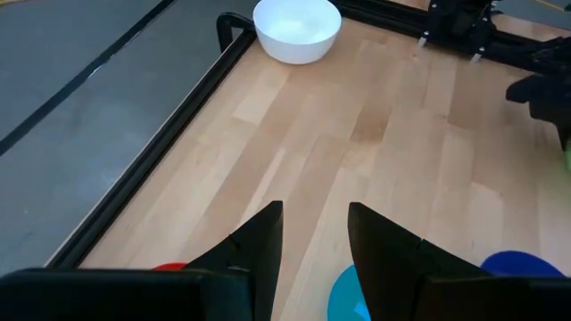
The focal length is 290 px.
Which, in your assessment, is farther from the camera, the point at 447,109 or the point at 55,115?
the point at 55,115

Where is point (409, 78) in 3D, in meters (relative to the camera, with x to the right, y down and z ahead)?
(0.227, -0.158, 0.535)

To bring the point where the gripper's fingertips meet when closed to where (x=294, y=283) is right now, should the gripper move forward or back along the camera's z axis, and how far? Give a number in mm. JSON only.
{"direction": "forward", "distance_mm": 233}

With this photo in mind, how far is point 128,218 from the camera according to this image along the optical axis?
1.218ft

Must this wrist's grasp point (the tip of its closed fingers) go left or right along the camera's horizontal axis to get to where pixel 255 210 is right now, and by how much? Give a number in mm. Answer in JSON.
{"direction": "left", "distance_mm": 54}

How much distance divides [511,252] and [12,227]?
1.690 meters

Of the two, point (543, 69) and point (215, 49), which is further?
point (215, 49)

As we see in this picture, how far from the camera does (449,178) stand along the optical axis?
1.403 feet

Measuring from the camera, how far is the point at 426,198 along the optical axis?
40.9 centimetres

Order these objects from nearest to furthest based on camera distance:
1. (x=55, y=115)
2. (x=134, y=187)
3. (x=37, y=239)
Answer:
1. (x=134, y=187)
2. (x=37, y=239)
3. (x=55, y=115)

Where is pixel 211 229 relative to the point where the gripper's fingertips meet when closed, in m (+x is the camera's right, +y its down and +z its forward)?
(-0.108, 0.066, 0.261)

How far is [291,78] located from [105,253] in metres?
0.386

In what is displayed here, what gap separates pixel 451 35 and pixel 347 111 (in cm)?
29.2

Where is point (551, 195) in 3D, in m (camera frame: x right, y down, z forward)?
(0.388, 0.047, 0.421)

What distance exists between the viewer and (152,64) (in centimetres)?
176.0

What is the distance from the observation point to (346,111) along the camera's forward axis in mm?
484

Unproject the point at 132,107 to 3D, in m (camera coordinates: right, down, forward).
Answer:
(-0.858, -0.310, 1.582)

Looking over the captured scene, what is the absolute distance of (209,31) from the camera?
76.85 inches

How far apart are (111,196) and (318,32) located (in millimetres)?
450

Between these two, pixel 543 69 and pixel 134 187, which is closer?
pixel 134 187

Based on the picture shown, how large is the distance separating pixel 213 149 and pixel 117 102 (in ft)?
4.814

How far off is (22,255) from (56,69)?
110.1 cm

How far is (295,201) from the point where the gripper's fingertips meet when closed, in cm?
28.9

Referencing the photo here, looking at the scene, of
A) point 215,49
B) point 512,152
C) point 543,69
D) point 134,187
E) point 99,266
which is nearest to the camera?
point 99,266

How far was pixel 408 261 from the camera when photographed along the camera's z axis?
2.49 inches

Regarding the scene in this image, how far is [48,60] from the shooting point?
1.721 m

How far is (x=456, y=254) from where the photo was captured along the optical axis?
14.54 inches
